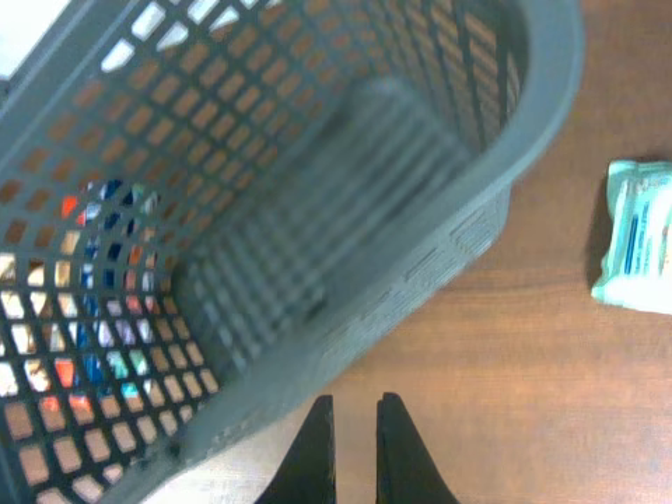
Input: I wonder if the spot at 654,336 is further away from the camera than the spot at 156,388. Yes or no?
Output: no
Input: The spot at 52,181 is how far from the spot at 357,221? Roughly is fine. Use a full sentence.
Output: The 3D distance between the spot at 357,221 and the spot at 52,181 comes to 0.28 m.
Input: what is distance of the spot at 357,221 to the camera
Roughly is fine. Use a full sentence.
Output: As far as I can tell, the spot at 357,221 is 0.48 m from the camera.
Input: How far is the spot at 156,388 to the spot at 532,266? Roughly is fine. Use a full sentence.
Output: distance from the spot at 156,388 to the spot at 532,266 is roughly 0.39 m
